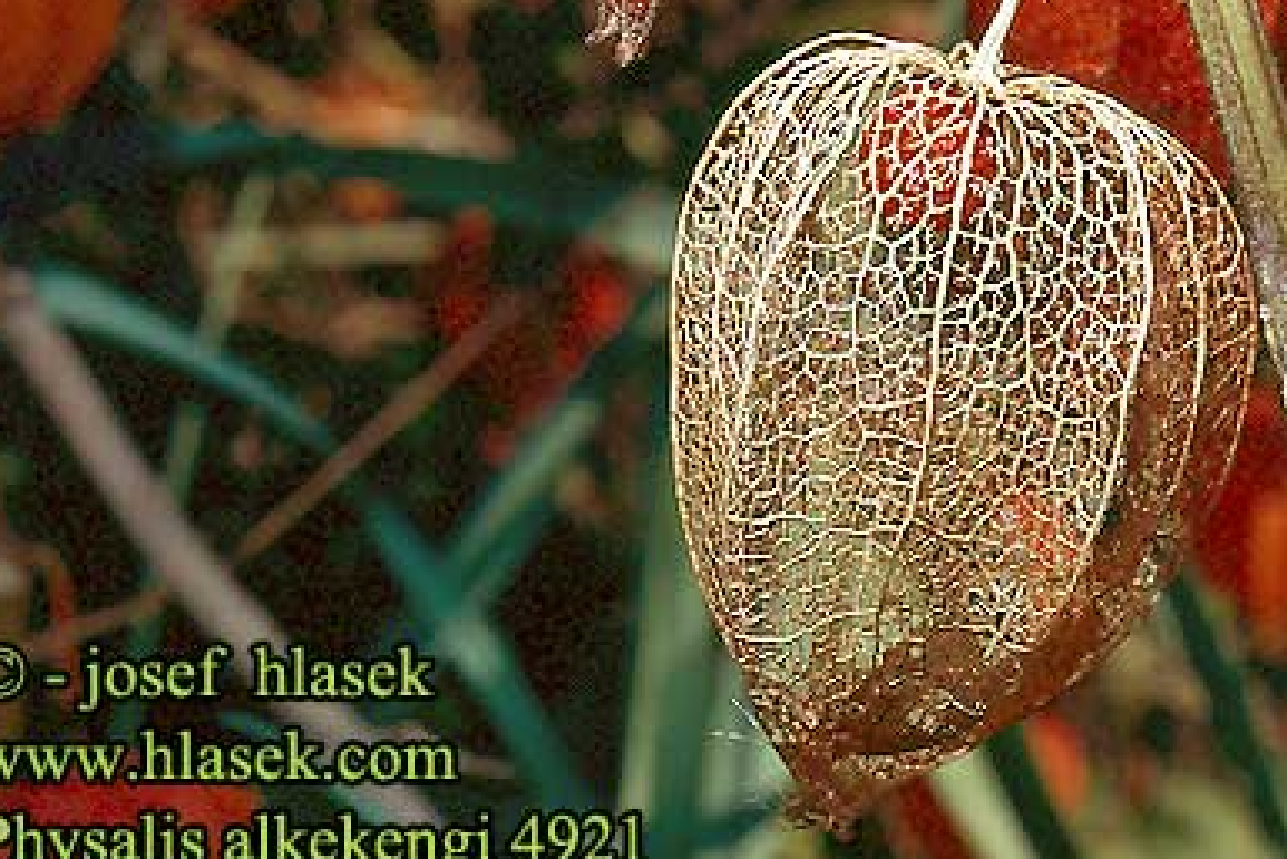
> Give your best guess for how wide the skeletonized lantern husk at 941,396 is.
40 mm.
